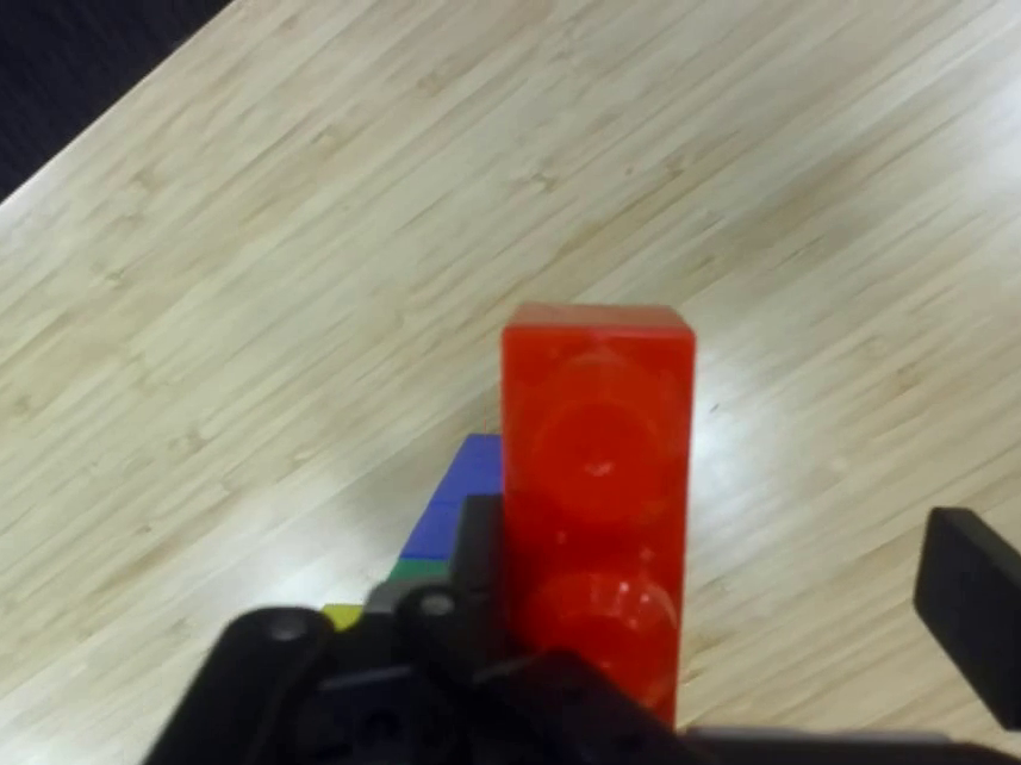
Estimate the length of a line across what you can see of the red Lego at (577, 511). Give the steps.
Actual span ~ 3.0 cm
Edges: (503, 508), (685, 516)
Span in pixels = sqrt((685 - 503)**2 + (516 - 508)**2) = 182 px
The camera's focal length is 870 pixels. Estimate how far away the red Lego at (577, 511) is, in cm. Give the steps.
Distance = focal length * actual span / span in pixels = 870 * 3.0 / 182 = 14.3 cm
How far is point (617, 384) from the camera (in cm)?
13.9
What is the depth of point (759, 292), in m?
0.296
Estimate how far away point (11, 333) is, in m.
0.311
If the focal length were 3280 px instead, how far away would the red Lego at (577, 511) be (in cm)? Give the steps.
Distance = focal length * actual span / span in pixels = 3280 * 3.0 / 182 = 54.1 cm
